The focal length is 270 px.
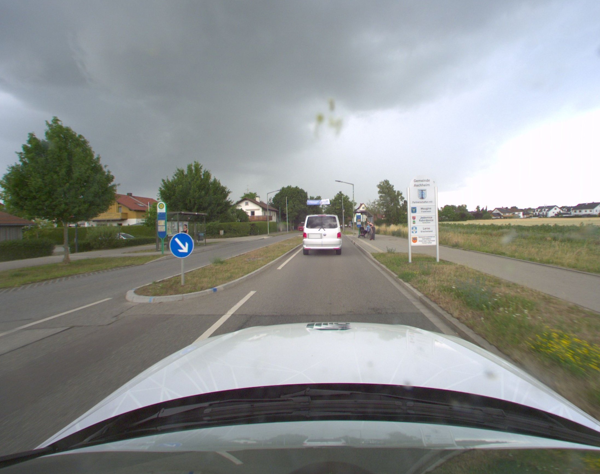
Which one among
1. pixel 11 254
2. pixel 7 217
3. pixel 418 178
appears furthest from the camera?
pixel 7 217

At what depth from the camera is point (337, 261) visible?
1044 centimetres

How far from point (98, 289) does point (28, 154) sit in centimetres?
986

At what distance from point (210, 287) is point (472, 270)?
6.78 meters

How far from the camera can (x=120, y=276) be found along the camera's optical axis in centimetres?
954

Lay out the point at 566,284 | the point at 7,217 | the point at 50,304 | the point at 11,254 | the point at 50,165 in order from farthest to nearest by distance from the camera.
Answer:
the point at 7,217
the point at 11,254
the point at 50,165
the point at 50,304
the point at 566,284

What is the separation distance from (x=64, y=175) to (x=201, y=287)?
36.2 feet

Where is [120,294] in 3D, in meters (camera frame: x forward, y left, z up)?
(6.56, 4.03, -1.27)

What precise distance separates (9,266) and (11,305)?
11.6 metres

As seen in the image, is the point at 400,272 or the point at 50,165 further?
the point at 50,165

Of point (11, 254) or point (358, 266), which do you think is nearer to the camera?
point (358, 266)

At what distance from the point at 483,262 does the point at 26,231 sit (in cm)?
2620

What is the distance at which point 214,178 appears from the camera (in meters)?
25.1

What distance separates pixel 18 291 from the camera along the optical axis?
315 inches

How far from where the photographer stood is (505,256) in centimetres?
971

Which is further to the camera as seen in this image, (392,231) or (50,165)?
(392,231)

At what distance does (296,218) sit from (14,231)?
150 feet

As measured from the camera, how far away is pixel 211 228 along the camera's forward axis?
119 feet

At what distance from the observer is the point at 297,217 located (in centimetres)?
5664

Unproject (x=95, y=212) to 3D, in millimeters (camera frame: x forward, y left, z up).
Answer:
(14071, 9954, 1234)

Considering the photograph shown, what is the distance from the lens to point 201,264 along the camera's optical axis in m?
11.5

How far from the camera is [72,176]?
13170mm

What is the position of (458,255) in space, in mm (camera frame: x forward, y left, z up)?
(10663, -6716, -767)
